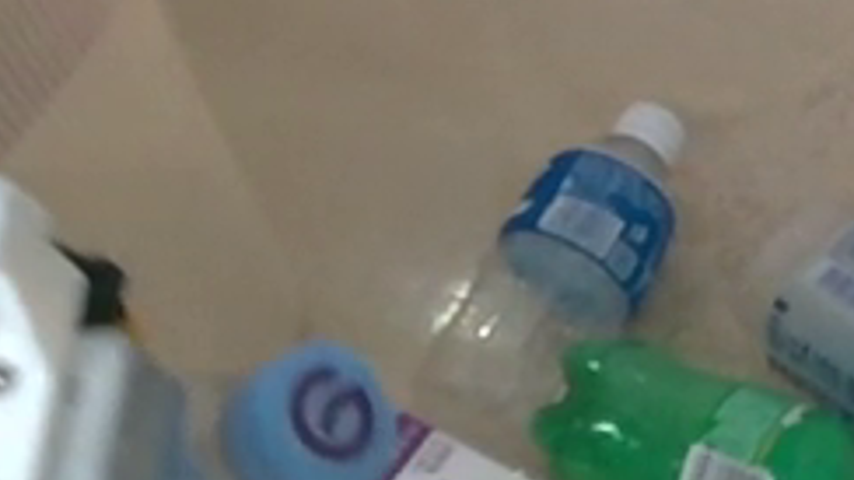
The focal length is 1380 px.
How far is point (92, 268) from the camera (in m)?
0.245
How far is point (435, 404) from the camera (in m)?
0.577
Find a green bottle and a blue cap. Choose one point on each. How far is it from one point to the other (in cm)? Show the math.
Green bottle: pixel (750, 474), depth ≈ 45.3 cm
Blue cap: pixel (306, 429), depth ≈ 26.4 cm
Difference across the image ≈ 12.4 cm
Depth difference = 45.3 - 26.4 = 18.9 cm
Total distance = √(difference across the image² + depth difference²) = √(12.4² + 18.9²) = 22.6 cm
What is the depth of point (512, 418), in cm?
56.0
